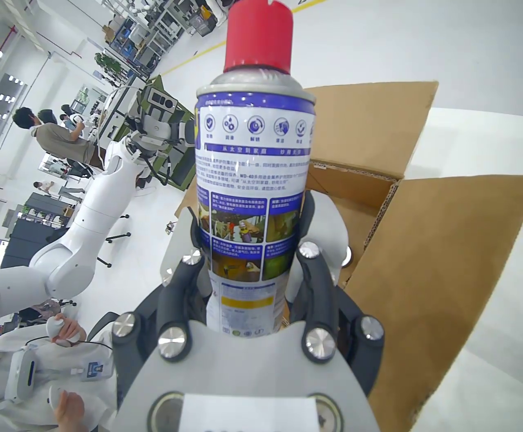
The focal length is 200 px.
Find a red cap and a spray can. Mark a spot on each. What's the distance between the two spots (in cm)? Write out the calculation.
Red cap: at (260, 27), depth: about 7.9 cm
Spray can: at (255, 116), depth: about 7.8 cm
Difference across the image: about 4.0 cm
Depth difference = 7.9 - 7.8 = 0.1 cm
Total distance = sqrt(difference across the image^2 + depth difference^2) = sqrt(4.0^2 + 0.1^2) = 4.0 cm
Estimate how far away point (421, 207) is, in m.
0.172
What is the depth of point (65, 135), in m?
1.882
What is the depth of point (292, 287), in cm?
8.7
